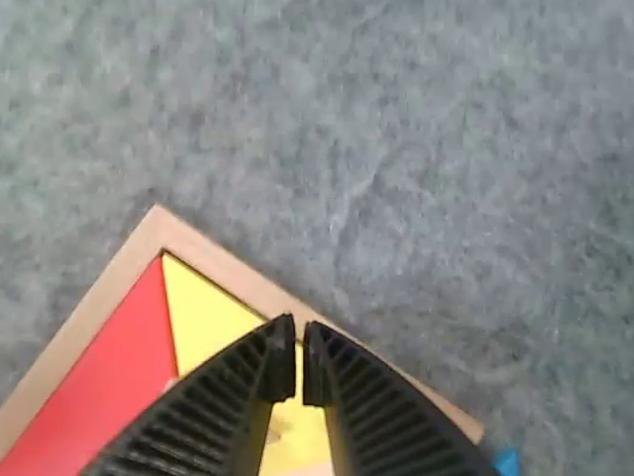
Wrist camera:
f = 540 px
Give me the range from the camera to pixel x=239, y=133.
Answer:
Approximately 18.0 cm
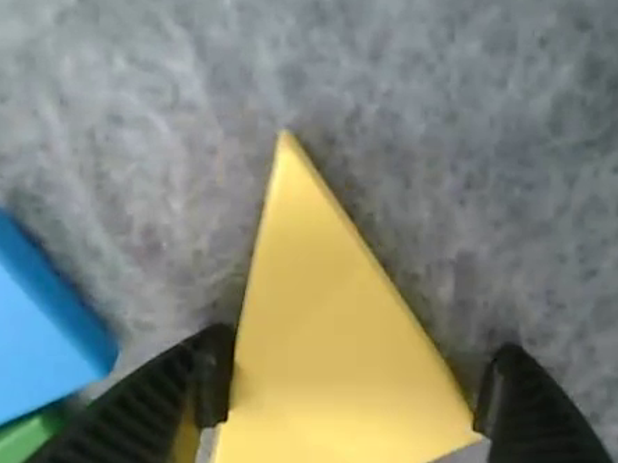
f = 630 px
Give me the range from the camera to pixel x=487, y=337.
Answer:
Approximately 11.6 cm
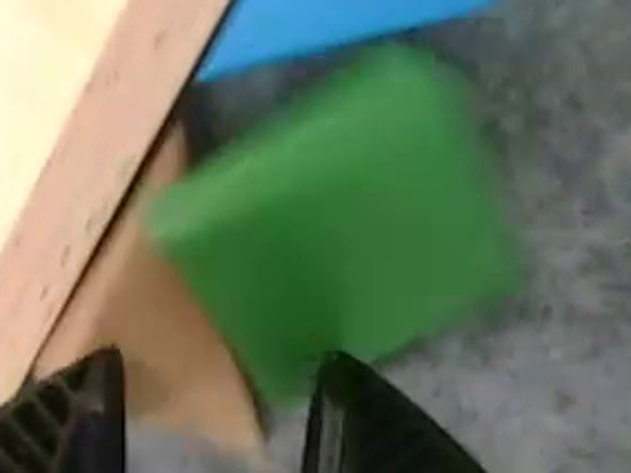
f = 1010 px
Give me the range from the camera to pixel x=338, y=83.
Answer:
Approximately 11.7 cm
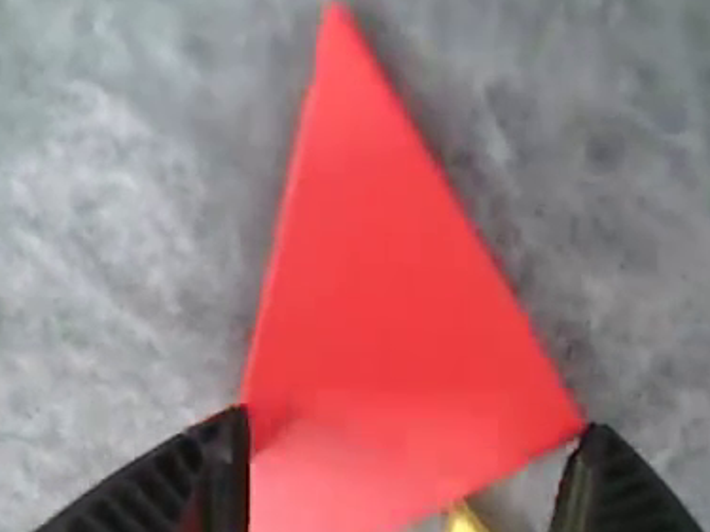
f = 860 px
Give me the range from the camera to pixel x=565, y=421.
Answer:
Approximately 12.7 cm
